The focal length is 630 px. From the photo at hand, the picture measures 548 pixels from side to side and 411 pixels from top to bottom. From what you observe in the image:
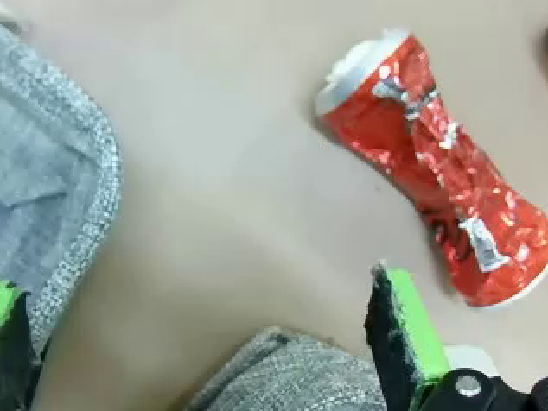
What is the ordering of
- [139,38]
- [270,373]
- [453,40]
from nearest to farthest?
[270,373]
[139,38]
[453,40]

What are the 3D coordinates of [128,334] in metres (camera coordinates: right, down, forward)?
(-0.060, 0.055, 0.257)

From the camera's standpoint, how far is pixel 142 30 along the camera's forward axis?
260 mm

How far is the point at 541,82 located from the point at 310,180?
146mm

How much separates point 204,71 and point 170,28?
2.4 cm

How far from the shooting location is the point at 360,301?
0.942 feet

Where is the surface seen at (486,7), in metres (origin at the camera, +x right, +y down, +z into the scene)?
(0.115, -0.101, 0.310)

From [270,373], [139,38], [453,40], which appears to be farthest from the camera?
[453,40]

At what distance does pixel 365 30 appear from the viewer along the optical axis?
0.289m

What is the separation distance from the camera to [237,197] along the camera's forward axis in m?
0.271

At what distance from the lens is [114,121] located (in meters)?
0.256

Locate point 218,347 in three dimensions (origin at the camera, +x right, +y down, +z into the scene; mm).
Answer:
(-23, 62, 268)

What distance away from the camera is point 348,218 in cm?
28.6

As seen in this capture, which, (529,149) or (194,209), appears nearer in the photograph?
(194,209)

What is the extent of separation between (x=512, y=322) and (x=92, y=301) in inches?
8.25

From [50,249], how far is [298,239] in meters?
0.108

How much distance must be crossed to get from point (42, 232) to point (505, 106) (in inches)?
9.16

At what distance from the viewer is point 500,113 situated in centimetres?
31.1

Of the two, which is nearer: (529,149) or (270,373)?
(270,373)

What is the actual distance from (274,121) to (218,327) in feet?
0.304

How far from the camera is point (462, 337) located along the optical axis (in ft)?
0.994

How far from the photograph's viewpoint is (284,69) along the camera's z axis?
0.278m

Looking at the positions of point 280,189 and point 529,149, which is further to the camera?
point 529,149
